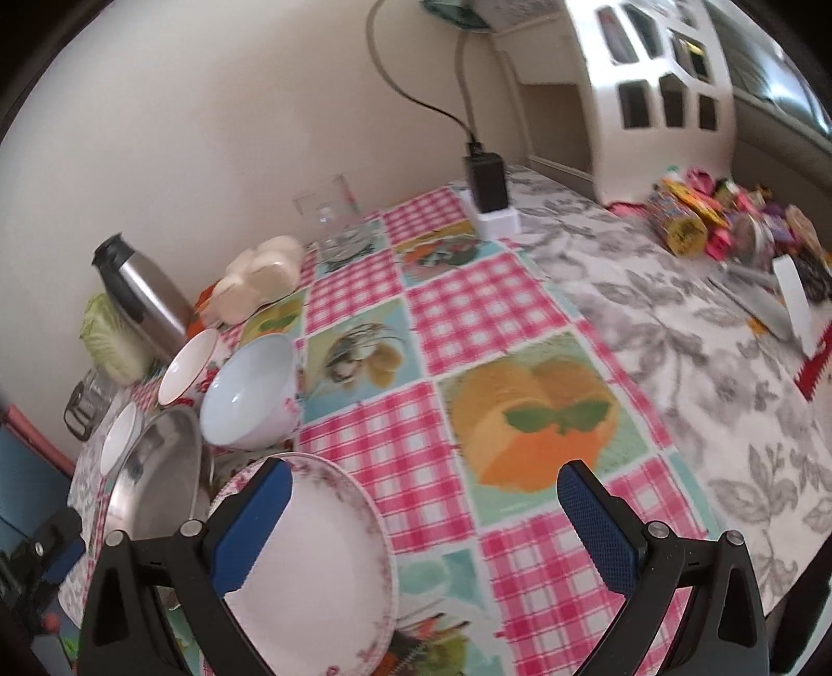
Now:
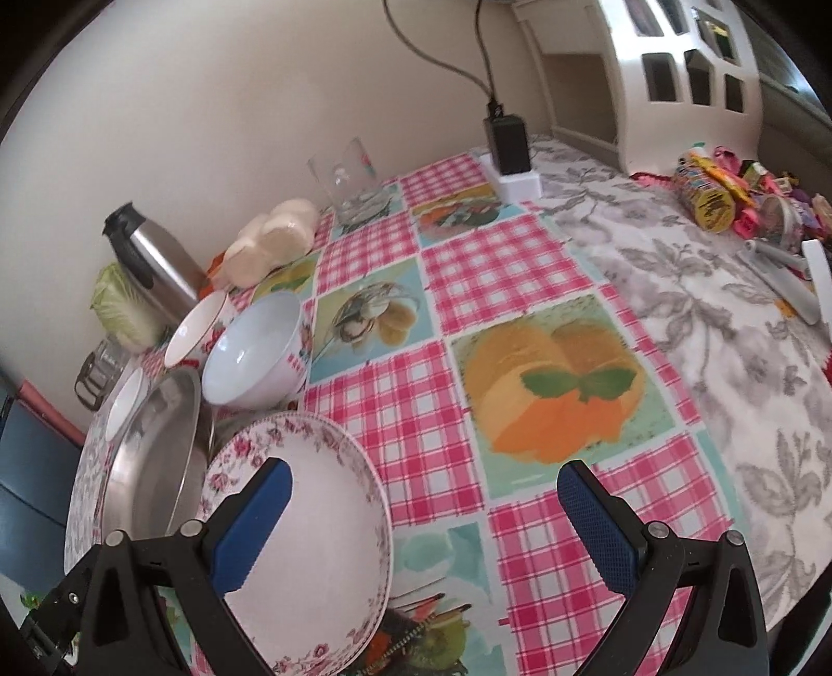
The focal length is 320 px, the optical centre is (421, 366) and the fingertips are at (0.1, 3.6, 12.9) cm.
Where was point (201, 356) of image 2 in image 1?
[196, 396]
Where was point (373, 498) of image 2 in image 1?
[374, 531]
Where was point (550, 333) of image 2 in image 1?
[530, 371]
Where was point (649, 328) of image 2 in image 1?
[623, 361]
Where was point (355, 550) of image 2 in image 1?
[358, 579]
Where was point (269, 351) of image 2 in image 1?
[263, 393]
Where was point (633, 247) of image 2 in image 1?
[607, 281]
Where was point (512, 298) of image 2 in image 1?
[493, 337]
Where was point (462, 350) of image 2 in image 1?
[449, 390]
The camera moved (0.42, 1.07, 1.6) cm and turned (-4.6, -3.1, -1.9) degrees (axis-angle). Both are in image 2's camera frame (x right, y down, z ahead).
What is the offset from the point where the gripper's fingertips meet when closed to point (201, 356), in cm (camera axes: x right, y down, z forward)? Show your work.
In image 1: (196, 396)
Lens distortion: too large to triangulate
Depth by eye ≈ 26.8 cm
Right of the camera ≈ -22.3 cm
Down from the camera ≈ -1.0 cm
From the fingertips = (right, down, depth) - fingertips = (-22.3, -1.0, 26.8) - (0.1, 3.6, 12.9) = (-22.4, -4.6, 13.9) cm
Between the fingers? no
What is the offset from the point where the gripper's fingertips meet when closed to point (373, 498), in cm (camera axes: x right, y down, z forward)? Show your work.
In image 1: (374, 531)
Lens distortion: too large to triangulate
Depth by eye ≈ 15.6 cm
Right of the camera ≈ -2.5 cm
Down from the camera ≈ 6.9 cm
From the fingertips = (right, down, depth) - fingertips = (-2.5, 6.9, 15.6) - (0.1, 3.6, 12.9) = (-2.6, 3.3, 2.7) cm
Between the fingers? no
